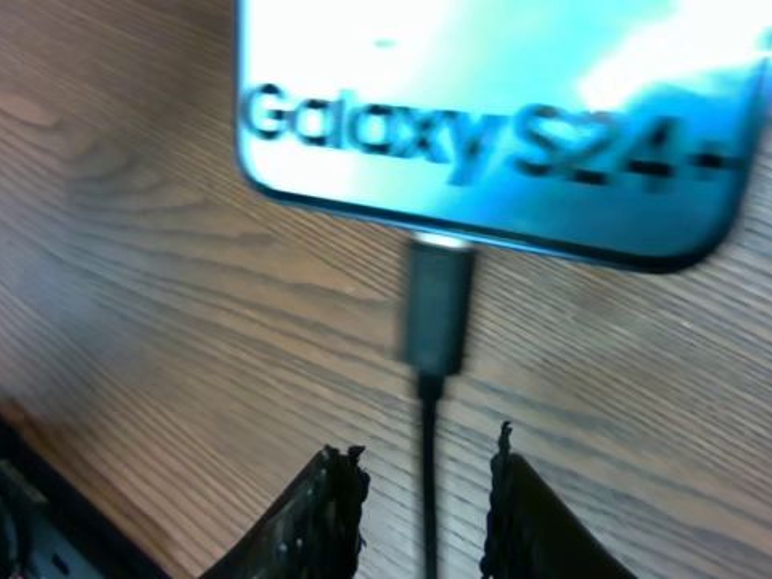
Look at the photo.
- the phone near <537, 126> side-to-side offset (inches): right: 0.5
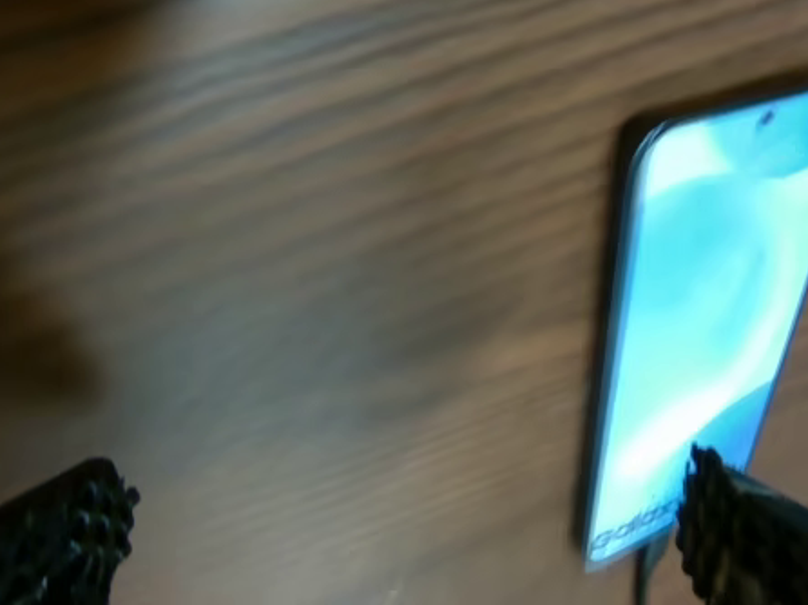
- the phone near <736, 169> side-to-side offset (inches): right: 3.1
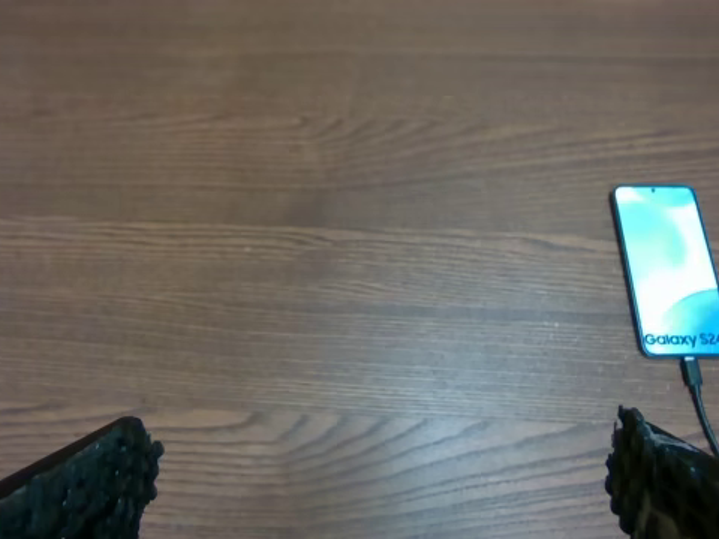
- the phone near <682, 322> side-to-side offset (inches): right: 9.6
